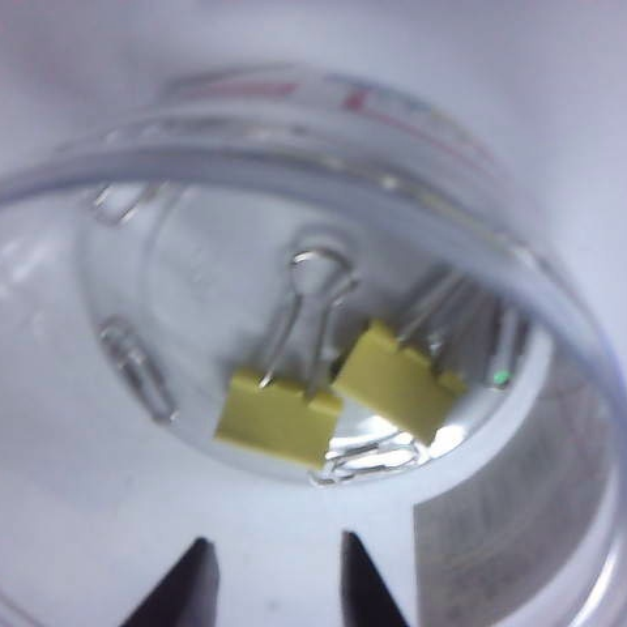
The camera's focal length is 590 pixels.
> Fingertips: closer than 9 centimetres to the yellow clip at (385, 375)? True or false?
True.
